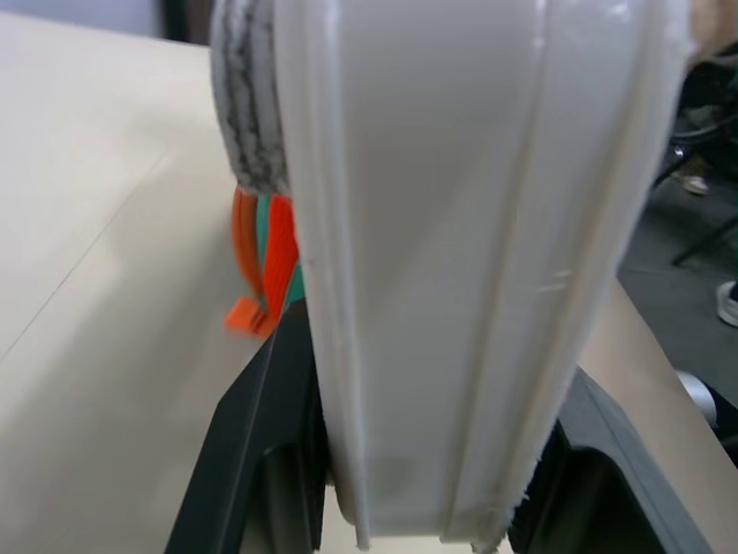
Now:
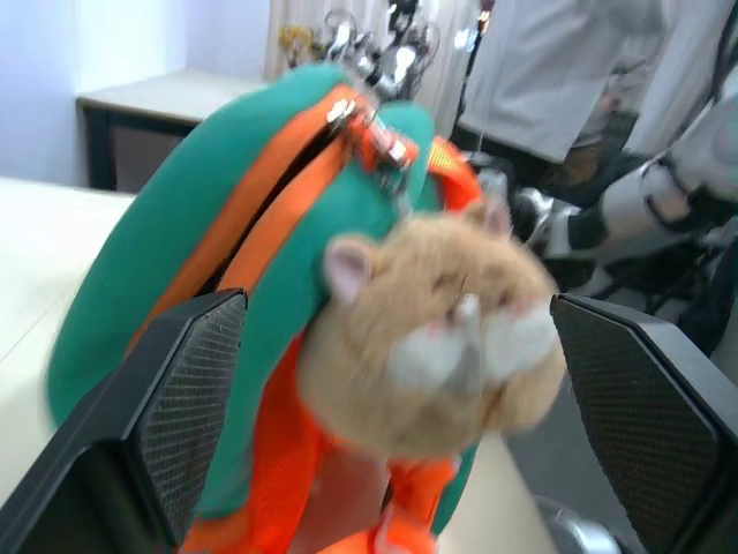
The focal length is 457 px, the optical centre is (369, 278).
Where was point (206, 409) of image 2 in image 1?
on the gripper
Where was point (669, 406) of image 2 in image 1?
on the gripper
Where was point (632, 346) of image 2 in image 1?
on the gripper
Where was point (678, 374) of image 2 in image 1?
on the gripper
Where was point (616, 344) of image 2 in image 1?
on the gripper
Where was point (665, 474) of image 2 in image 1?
on the gripper
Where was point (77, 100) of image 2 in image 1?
out of view
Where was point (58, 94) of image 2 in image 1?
out of view
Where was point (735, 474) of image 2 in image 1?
on the gripper
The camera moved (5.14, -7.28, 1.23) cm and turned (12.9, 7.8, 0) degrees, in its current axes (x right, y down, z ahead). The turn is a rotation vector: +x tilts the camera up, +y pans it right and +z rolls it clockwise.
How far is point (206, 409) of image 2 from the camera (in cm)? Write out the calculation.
In image 1: it moves with the camera, so can't triangulate
Depth by eye ≈ 7.9 cm
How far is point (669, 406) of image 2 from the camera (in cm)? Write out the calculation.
In image 1: it moves with the camera, so can't triangulate
Depth by eye ≈ 6.5 cm
